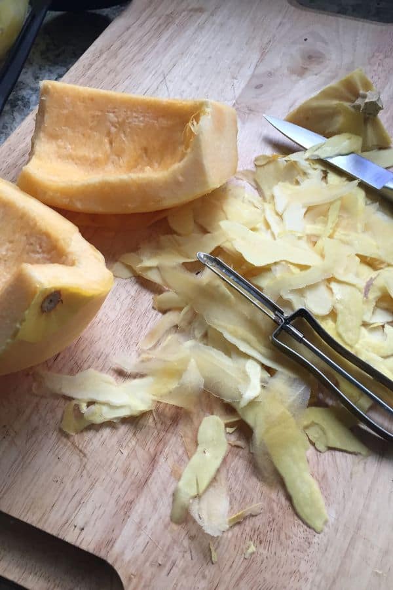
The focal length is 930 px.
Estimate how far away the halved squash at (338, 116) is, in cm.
66.6
